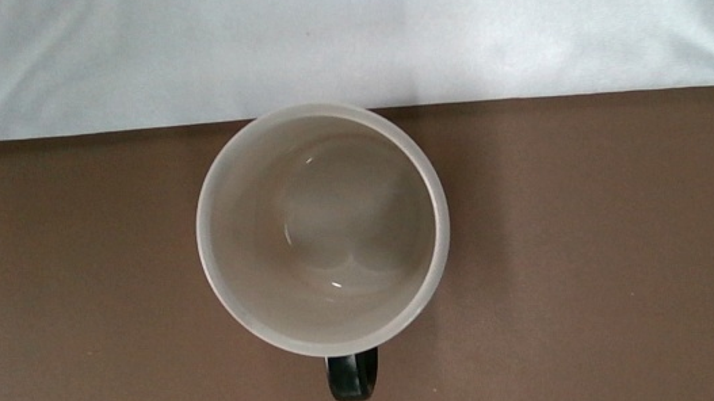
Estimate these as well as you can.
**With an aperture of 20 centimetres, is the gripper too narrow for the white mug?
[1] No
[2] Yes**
[1]

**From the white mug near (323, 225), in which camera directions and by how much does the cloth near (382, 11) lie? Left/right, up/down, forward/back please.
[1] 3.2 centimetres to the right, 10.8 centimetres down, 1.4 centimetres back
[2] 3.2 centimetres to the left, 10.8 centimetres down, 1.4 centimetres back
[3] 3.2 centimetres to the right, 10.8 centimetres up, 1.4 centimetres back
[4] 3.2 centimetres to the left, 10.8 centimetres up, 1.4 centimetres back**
[3]

